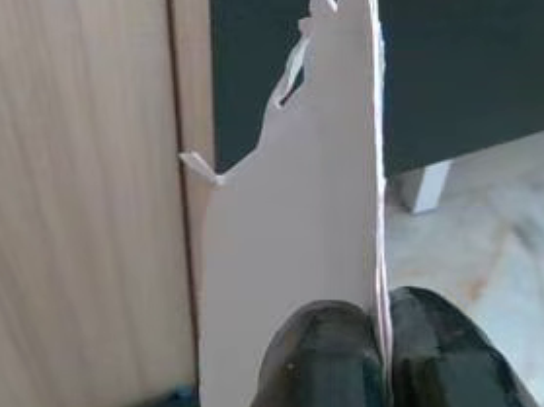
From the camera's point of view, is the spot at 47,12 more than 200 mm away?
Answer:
Yes
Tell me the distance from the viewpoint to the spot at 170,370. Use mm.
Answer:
About 567 mm
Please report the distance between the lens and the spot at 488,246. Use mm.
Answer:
About 1067 mm
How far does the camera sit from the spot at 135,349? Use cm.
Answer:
About 52.9 cm
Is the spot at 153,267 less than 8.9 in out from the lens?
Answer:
No
